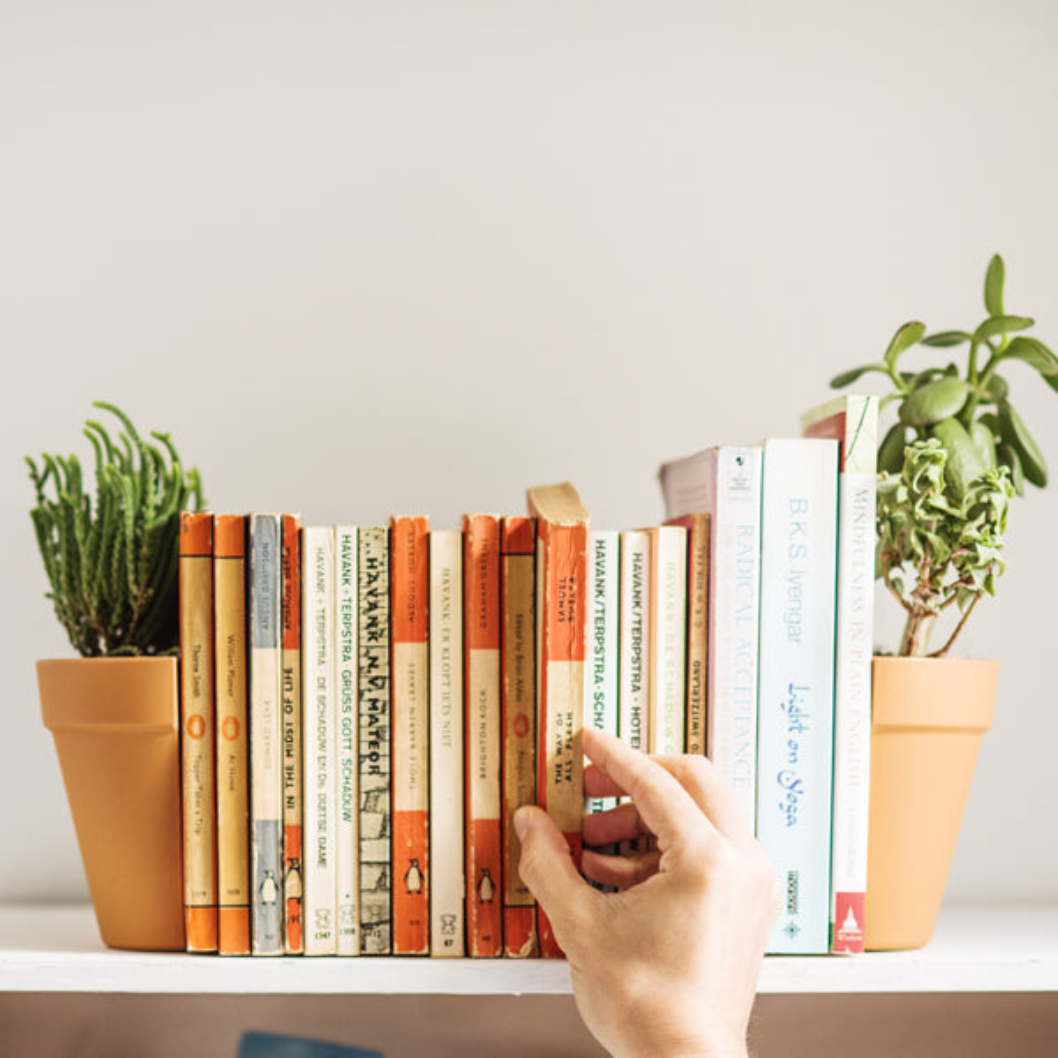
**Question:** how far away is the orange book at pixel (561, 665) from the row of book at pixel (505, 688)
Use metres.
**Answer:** 0.030 m.

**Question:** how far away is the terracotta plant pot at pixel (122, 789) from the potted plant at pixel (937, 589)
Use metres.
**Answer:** 0.350 m.

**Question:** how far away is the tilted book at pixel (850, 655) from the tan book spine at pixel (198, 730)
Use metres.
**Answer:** 0.269 m.

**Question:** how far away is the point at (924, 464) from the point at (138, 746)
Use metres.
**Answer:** 0.344 m.

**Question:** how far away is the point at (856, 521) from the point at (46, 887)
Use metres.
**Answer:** 0.446 m.

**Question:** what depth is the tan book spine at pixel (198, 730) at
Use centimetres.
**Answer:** 59.7 cm.

